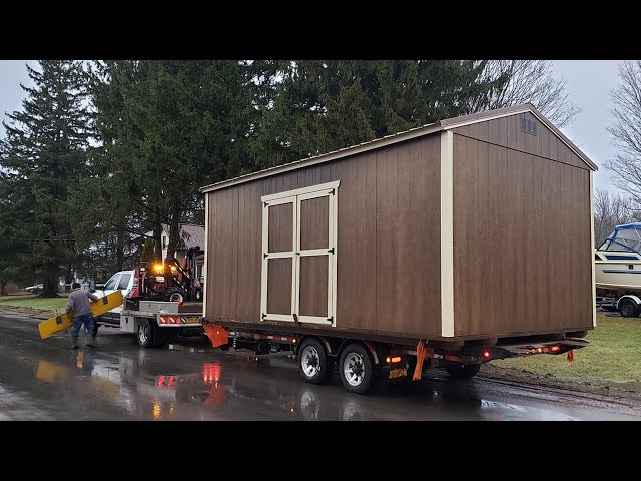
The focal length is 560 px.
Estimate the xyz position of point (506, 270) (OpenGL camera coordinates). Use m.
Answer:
(2.59, -0.41, -7.88)

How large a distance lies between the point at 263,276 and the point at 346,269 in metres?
2.10

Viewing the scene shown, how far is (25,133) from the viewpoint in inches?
1753

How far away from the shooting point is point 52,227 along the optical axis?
42.2 meters

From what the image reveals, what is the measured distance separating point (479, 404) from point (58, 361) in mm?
8760

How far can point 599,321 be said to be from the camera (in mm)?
18094

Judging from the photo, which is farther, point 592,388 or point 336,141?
point 336,141

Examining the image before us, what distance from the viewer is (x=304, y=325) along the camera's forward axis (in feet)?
30.6

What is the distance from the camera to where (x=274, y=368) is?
444 inches

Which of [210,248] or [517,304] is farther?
[210,248]

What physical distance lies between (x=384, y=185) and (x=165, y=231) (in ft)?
71.0

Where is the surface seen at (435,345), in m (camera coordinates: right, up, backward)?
(1.54, -1.40, -7.58)

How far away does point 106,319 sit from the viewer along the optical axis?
16.8 meters

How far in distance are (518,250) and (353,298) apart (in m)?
2.50

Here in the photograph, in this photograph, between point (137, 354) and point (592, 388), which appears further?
point (137, 354)

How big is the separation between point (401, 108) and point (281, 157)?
13.4 ft

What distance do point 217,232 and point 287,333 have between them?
9.89 feet

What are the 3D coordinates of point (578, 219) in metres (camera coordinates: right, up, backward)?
(4.23, 0.34, -9.27)

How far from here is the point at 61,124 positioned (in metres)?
43.2

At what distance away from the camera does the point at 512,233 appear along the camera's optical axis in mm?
8039

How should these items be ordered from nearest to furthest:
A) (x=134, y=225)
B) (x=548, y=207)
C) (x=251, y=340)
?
(x=548, y=207) < (x=251, y=340) < (x=134, y=225)

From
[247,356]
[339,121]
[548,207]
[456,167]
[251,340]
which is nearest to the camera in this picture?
[456,167]

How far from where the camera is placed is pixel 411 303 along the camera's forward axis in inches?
301
